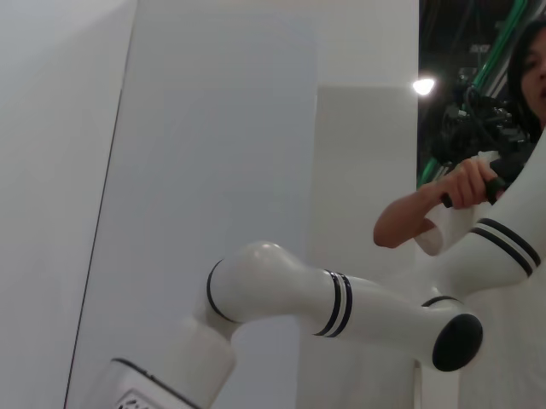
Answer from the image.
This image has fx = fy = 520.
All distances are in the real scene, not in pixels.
### How far is it from the point at (32, 167) over to the point at (93, 130)?
It comes to 20.1 centimeters.

### Quick one: depth of the point at (277, 81)?
It's 107.5 centimeters away.

### What depth does the camera see the point at (322, 68) at?
Somewhere near 220.8 centimeters.

